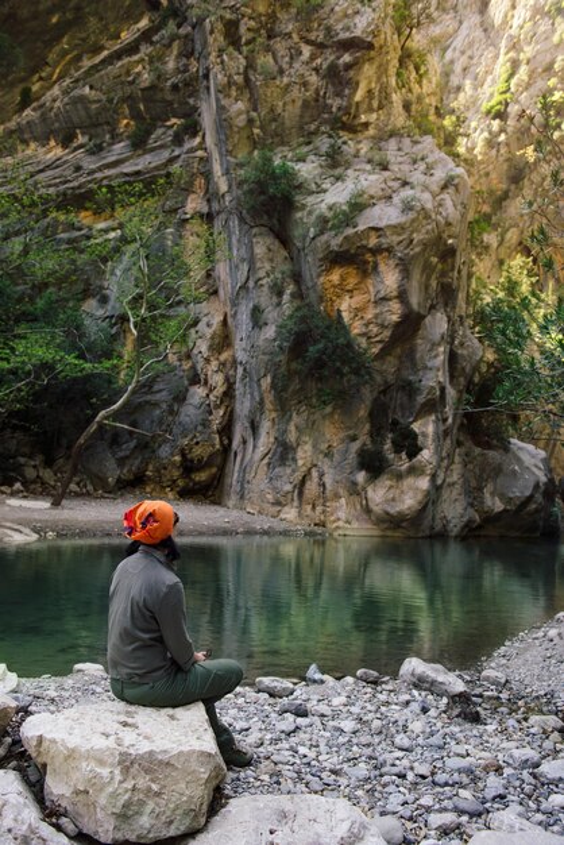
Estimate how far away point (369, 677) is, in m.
8.770
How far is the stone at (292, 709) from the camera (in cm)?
700.4
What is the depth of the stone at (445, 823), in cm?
476.0
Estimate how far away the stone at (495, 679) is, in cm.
900.8
